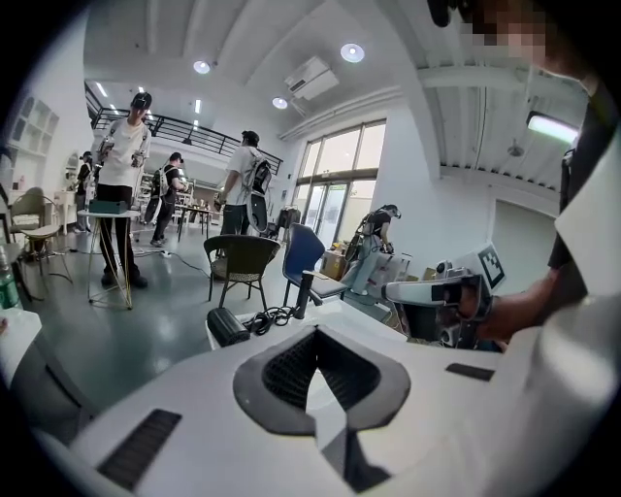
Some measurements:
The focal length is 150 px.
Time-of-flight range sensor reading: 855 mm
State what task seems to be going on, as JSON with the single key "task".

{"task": "several people with wearable gear working with hand-held devices at stations around a room"}

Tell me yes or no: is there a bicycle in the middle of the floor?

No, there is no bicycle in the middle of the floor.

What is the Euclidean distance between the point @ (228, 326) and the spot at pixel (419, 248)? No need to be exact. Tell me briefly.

I get 299 cm.

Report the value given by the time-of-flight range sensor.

855 mm

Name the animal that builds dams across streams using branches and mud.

The beaver

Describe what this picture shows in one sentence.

A fisheye view from a gripper shows a bright, high-ceilinged room where several people wearing caps and backpacks stand around among chairs and tables.

